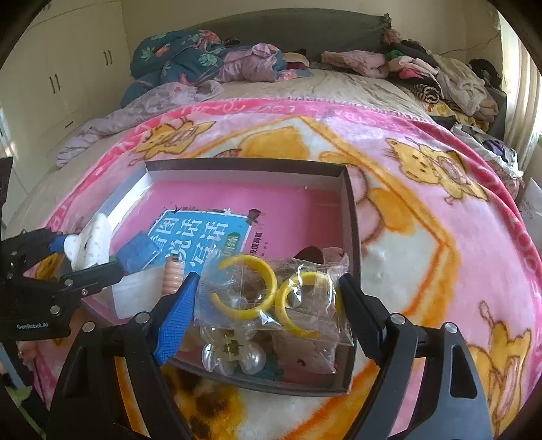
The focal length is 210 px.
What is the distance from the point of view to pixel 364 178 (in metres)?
0.265

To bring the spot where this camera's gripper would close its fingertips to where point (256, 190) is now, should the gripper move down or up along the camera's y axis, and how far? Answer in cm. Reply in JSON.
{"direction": "up", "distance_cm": 7.7}

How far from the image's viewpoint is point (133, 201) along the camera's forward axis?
0.890 feet

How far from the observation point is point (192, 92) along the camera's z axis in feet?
2.350

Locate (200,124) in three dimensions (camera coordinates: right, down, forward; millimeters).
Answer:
(-171, -244, 458)

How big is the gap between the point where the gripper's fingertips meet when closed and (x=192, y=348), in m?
0.089

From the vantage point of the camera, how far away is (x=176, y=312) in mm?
80

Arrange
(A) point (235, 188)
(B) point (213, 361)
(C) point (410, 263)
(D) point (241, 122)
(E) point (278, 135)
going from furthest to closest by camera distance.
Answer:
(D) point (241, 122) → (E) point (278, 135) → (A) point (235, 188) → (C) point (410, 263) → (B) point (213, 361)

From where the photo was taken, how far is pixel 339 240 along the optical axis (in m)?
0.198

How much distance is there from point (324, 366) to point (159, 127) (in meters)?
0.613

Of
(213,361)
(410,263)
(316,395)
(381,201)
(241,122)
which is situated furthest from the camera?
(241,122)

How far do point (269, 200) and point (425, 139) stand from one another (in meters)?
0.422

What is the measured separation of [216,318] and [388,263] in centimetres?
16.1

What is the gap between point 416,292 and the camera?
0.148 metres

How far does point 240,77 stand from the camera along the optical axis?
97.6cm

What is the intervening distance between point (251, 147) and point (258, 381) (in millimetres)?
331

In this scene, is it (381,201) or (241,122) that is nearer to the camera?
(381,201)

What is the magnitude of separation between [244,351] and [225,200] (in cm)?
18.3

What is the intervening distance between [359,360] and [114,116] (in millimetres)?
1201

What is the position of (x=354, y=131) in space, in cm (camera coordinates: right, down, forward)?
(17.9, -19.0, 37.9)

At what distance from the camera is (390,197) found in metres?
0.236

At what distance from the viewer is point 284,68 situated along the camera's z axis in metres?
0.958

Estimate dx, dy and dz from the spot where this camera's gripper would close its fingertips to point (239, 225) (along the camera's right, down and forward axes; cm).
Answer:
(-3.3, -3.3, 9.0)

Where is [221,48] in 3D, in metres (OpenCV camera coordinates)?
(-0.299, -1.080, 0.928)

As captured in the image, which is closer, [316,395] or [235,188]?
[316,395]

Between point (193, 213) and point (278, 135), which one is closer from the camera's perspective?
point (193, 213)

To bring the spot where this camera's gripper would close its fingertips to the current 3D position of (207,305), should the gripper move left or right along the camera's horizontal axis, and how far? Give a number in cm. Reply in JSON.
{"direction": "left", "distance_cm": 3.4}
